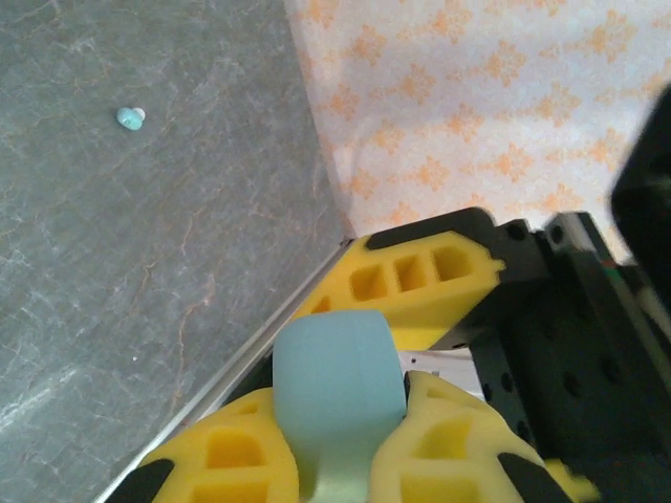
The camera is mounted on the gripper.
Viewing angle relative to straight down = 62°
